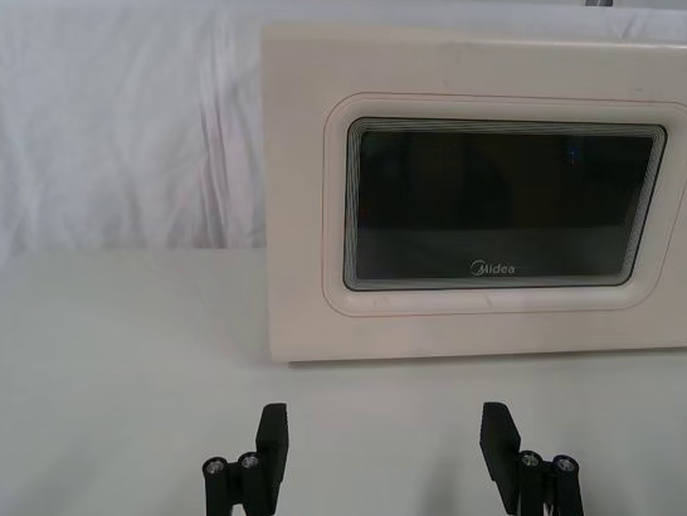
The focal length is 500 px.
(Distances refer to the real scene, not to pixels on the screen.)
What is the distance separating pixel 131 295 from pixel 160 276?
4.7 centimetres

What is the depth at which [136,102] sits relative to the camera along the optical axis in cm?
62.6

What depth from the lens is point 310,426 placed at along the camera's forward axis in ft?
1.15

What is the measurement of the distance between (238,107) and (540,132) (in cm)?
42.1

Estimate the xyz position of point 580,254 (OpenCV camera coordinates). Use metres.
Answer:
(0.184, -0.002, 0.380)

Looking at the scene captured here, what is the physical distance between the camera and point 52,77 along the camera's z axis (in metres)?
0.61

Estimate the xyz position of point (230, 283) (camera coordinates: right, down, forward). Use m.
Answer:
(-0.122, 0.028, 0.546)

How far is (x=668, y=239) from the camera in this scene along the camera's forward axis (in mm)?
374

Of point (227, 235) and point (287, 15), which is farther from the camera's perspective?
point (227, 235)

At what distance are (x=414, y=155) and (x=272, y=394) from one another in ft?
0.67

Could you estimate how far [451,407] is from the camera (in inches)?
14.39

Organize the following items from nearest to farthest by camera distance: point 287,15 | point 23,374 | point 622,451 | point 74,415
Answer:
point 622,451 < point 74,415 < point 23,374 < point 287,15

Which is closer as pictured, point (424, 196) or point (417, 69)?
point (417, 69)

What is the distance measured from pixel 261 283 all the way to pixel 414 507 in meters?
0.31

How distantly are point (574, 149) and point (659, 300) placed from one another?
15.4 cm

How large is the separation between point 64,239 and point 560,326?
62.5cm

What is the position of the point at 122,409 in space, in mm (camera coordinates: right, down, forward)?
(-161, 110, 367)

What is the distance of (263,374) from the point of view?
403 millimetres

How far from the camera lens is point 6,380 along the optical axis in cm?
39.4

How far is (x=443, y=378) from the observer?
0.40 m

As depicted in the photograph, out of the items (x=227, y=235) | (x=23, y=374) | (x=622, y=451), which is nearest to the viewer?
(x=622, y=451)

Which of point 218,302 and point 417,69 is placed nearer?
point 417,69

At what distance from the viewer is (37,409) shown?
0.37 m
